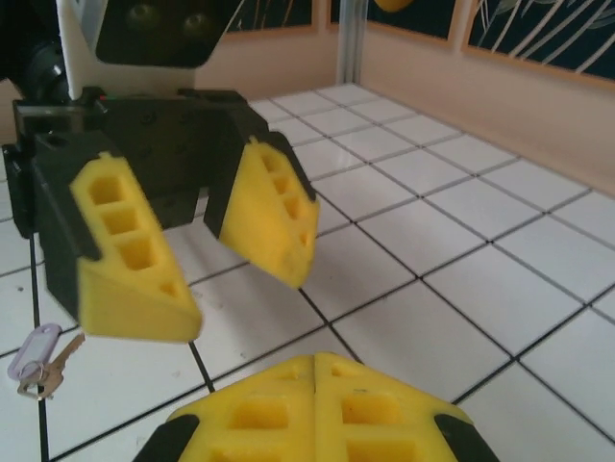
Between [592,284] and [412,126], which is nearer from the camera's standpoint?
[592,284]

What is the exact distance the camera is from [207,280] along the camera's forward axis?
0.34 m

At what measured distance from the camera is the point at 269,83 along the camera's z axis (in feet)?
2.50

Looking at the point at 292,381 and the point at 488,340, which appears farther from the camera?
the point at 488,340

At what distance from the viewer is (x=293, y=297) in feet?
1.07

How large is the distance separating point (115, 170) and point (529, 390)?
0.938 ft

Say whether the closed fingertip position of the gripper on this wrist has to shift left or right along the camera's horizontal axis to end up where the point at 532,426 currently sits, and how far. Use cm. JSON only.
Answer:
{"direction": "right", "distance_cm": 14.2}

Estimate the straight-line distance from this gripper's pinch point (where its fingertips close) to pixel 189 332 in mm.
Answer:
46

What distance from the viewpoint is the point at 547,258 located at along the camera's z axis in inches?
14.47

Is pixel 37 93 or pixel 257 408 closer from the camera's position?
pixel 257 408

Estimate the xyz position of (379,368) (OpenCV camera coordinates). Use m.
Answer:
(0.052, 0.096, 0.273)

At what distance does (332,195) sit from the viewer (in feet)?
1.49

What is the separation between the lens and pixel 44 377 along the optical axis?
262mm

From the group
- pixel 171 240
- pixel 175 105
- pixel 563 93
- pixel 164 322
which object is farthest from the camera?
pixel 563 93

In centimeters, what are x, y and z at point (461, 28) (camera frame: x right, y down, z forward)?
(24.7, -33.0, 60.1)

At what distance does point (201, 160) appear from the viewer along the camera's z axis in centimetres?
18.1

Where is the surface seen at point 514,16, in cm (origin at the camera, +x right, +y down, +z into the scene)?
(29.2, -30.6, 52.8)

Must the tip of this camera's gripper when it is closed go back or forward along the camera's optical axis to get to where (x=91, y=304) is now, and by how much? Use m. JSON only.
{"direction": "forward", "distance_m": 0.018}

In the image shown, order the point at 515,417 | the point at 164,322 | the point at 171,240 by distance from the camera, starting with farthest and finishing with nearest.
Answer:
the point at 171,240, the point at 515,417, the point at 164,322

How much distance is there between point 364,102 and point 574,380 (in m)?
0.57

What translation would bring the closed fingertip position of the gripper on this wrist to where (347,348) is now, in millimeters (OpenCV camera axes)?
(28, 51, 193)

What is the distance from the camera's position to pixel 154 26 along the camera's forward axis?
0.13 metres

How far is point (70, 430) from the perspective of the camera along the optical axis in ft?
0.77

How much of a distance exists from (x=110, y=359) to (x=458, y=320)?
10.64 inches

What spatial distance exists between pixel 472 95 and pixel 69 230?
657 millimetres

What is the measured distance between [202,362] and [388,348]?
13.8cm

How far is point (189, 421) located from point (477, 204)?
442 millimetres
